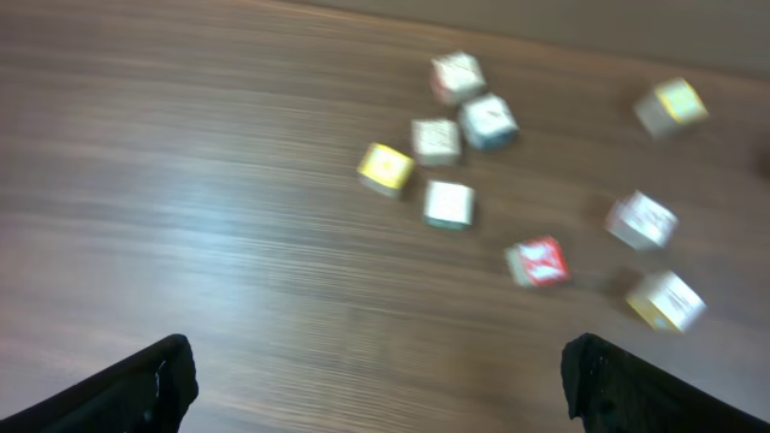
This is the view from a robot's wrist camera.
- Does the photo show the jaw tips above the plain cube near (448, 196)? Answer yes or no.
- no
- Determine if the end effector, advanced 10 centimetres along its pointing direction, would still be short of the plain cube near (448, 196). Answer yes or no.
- yes
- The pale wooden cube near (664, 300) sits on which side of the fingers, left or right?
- right
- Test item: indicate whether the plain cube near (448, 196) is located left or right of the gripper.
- right
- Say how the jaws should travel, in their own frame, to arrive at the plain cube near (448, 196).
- right: 5.0 centimetres, down: 5.0 centimetres and forward: 21.7 centimetres
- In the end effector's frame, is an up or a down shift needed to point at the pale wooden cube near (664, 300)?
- down
